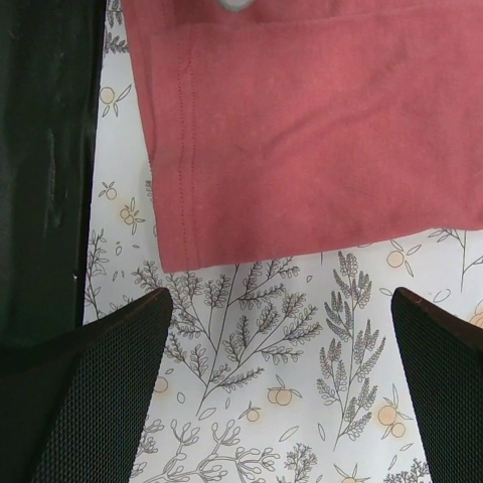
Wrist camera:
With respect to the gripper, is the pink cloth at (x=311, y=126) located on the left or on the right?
Pretty sure it's right.
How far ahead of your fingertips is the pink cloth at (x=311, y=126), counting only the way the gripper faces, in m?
Close to 0.103 m.
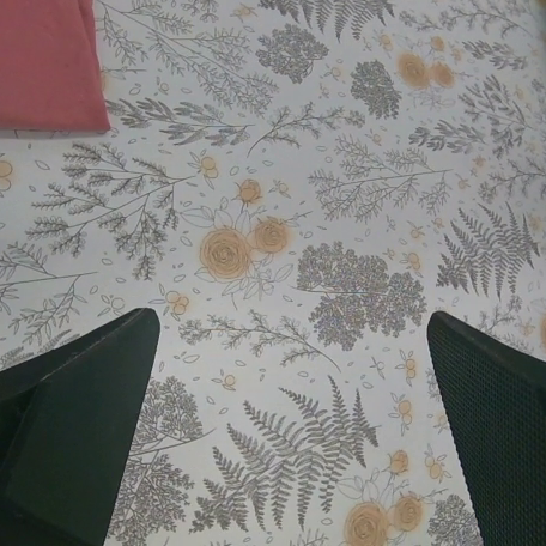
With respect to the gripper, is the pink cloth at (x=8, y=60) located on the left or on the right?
Pretty sure it's left.
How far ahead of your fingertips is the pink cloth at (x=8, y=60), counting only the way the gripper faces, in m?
Close to 0.209 m.
